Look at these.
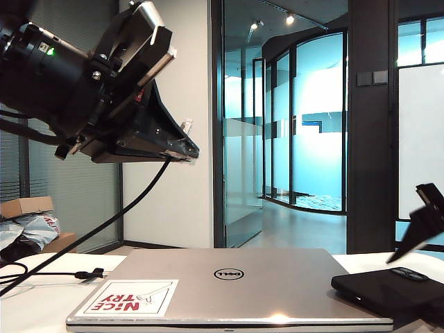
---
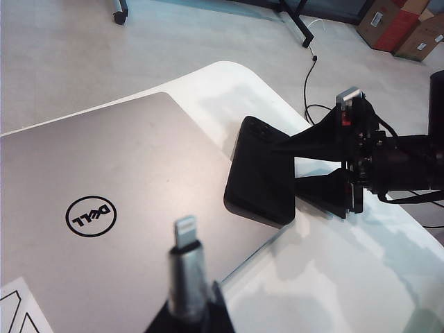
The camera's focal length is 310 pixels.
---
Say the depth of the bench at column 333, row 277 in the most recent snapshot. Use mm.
Close to 341mm.
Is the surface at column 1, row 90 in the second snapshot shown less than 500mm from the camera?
No.
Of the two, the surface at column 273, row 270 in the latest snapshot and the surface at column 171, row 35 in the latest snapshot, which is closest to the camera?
Going with the surface at column 273, row 270 in the latest snapshot.
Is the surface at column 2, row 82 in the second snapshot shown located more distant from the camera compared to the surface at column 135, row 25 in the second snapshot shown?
No.
